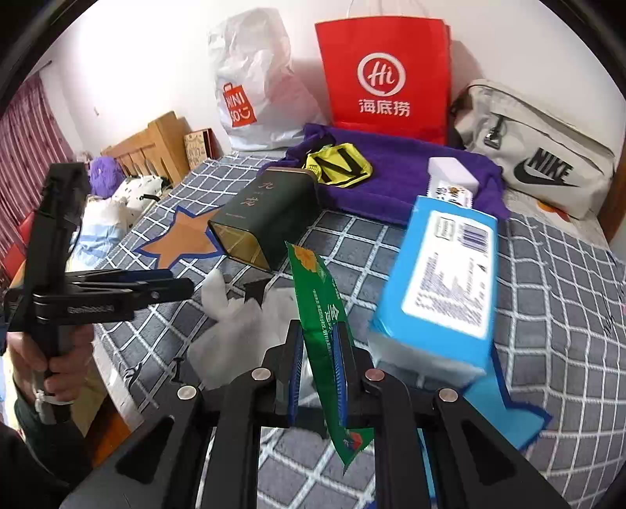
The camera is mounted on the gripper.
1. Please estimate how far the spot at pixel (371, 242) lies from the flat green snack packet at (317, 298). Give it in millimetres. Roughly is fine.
Approximately 165 millimeters.
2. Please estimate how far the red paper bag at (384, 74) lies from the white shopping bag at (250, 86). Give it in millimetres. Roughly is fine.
Approximately 240 millimeters.
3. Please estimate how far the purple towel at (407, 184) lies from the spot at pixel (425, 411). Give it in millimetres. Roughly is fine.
Approximately 329 millimeters.
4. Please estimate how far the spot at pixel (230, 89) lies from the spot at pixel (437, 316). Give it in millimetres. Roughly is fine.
Approximately 507 millimeters.
